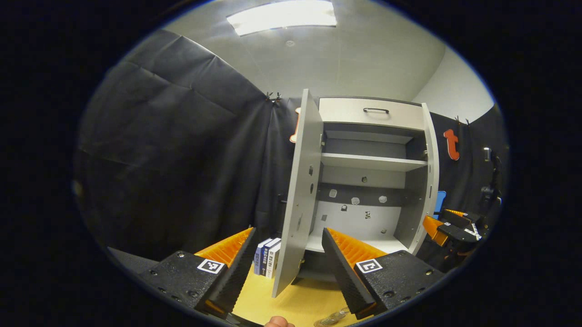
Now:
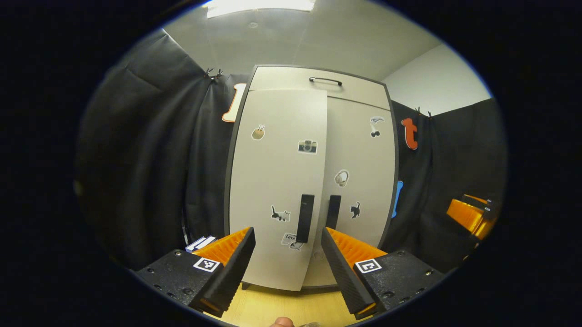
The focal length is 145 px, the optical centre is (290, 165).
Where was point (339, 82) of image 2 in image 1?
[386, 110]
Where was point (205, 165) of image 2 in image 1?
[276, 179]
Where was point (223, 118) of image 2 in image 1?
[291, 139]
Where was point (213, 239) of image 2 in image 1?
[279, 240]
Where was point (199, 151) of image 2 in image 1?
[271, 167]
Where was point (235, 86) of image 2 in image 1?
[297, 110]
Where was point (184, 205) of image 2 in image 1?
[254, 212]
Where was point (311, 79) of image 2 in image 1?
[364, 109]
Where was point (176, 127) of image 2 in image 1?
[250, 147]
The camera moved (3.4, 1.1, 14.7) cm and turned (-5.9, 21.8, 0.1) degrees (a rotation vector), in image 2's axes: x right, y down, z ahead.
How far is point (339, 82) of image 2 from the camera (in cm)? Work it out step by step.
Match in image 1: (386, 110)
Lens distortion: too large to triangulate
Depth ≈ 39.9 cm
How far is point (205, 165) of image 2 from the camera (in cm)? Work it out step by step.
Match in image 1: (276, 179)
Lens distortion: too large to triangulate
Depth ≈ 70.8 cm
